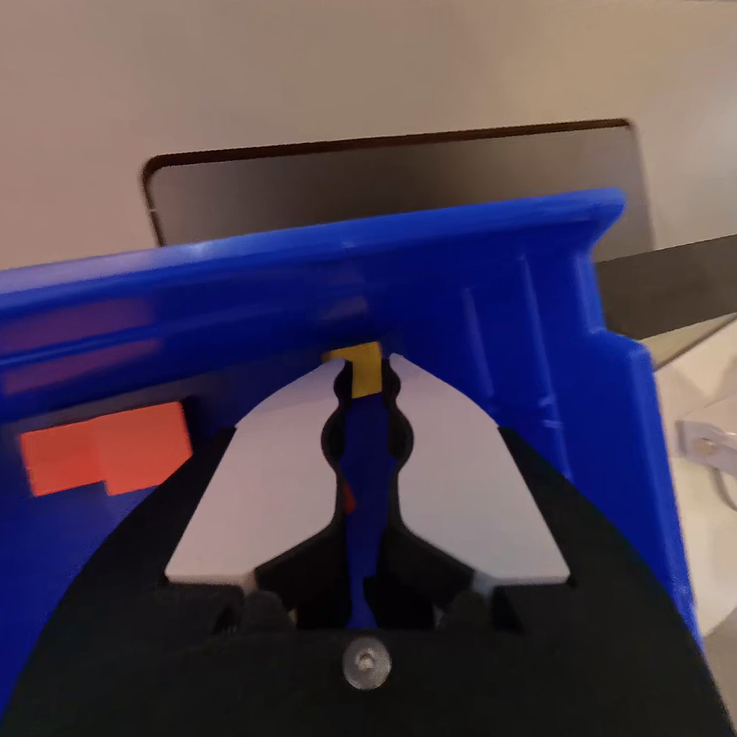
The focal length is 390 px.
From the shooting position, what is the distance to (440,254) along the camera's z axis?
9.0 centimetres

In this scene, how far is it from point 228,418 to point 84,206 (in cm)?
9.2

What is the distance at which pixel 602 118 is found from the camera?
222 mm

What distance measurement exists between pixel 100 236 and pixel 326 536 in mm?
143

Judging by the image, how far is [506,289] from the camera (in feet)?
0.389

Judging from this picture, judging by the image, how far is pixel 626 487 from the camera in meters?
0.096

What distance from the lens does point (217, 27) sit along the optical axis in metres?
0.162

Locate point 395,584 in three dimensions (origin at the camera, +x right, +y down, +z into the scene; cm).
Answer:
(1.3, 10.0, 17.3)

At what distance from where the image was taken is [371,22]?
7.18 inches

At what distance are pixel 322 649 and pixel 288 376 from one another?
0.123m

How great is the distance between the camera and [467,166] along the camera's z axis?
0.642ft

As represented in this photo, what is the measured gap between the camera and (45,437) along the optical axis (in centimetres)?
12.1

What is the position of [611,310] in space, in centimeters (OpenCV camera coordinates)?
(13.5, -3.0, 22.1)

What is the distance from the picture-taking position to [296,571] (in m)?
0.065

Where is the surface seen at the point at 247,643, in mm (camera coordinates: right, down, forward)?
(-16, 36, 48)

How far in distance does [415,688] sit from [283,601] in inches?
1.21

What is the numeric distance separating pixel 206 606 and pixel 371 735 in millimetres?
30

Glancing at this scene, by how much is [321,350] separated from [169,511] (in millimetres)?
105
